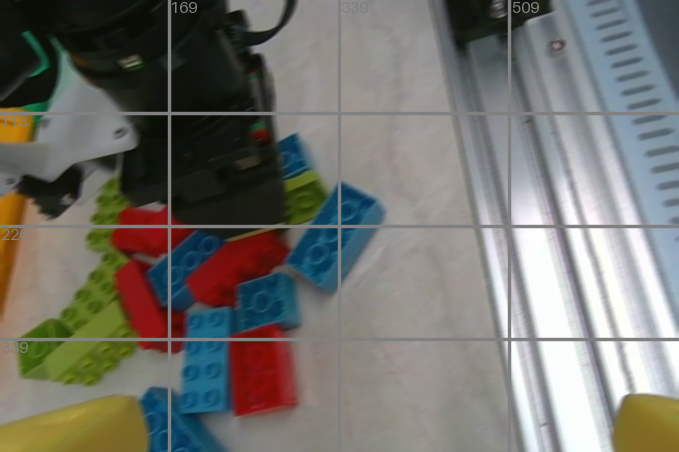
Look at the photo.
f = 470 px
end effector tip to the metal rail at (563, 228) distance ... 21.6cm
